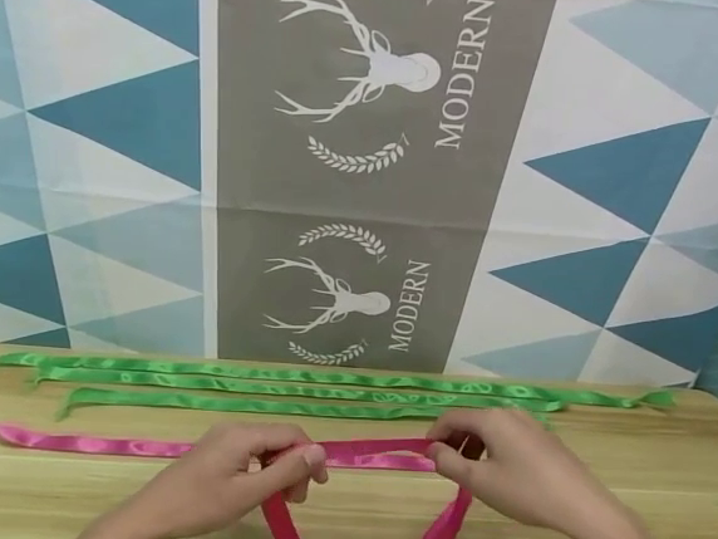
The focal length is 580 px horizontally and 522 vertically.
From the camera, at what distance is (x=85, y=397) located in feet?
2.106

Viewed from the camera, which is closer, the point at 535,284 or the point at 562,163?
the point at 562,163

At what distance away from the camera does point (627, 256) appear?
0.683 meters

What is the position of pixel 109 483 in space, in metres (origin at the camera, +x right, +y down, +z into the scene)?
(-0.241, 0.229, 0.561)

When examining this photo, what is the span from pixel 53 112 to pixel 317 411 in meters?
0.455

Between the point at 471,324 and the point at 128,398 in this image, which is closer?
the point at 128,398

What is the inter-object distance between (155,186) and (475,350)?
17.68 inches

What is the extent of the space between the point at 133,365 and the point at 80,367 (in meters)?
0.062

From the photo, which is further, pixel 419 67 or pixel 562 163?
pixel 562 163

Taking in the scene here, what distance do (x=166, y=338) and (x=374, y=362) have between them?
0.272 meters

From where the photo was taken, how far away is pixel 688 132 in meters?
0.595

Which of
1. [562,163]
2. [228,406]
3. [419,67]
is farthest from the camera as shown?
[228,406]

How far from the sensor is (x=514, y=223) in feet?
2.136

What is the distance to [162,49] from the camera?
52.8cm

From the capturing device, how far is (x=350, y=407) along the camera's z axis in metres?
0.705

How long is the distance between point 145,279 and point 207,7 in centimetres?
34.4

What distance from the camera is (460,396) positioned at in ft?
2.441

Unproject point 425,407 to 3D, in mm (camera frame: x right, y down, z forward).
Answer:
(80, 186, 715)

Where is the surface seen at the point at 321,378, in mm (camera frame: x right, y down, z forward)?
(-48, 156, 749)

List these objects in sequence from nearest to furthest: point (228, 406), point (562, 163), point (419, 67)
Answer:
point (419, 67)
point (562, 163)
point (228, 406)

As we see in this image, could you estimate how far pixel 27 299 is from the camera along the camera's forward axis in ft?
2.281

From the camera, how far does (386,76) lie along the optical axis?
21.77 inches

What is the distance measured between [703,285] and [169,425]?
0.720 metres
